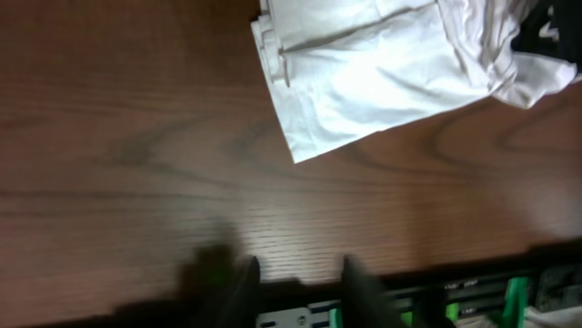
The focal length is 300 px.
Q: to reach the white cloth at <425, 59> the gripper should move how much each direction in its frame
Reply in plain English.
A: 0.126 m right, 0.039 m up and 0.226 m forward in the hand's frame.
